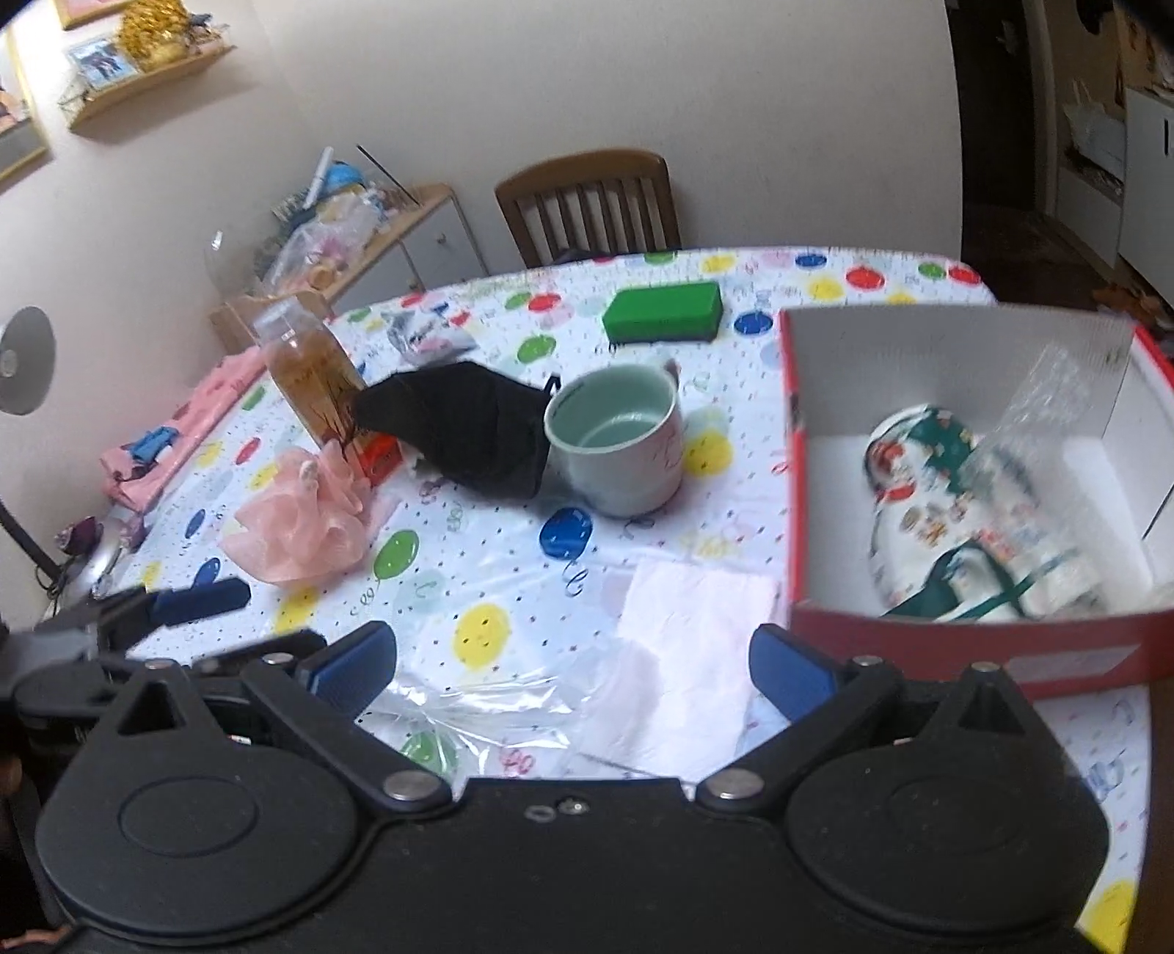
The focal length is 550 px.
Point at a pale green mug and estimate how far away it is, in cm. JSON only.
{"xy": [621, 448], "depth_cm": 29.8}
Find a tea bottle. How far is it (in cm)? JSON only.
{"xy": [316, 382], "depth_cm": 39.1}
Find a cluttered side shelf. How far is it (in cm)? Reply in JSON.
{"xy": [353, 221], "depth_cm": 92.0}
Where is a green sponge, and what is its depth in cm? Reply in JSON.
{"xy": [662, 312], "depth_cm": 46.5}
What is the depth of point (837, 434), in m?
0.344
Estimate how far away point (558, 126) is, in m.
1.028
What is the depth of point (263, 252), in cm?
94.6
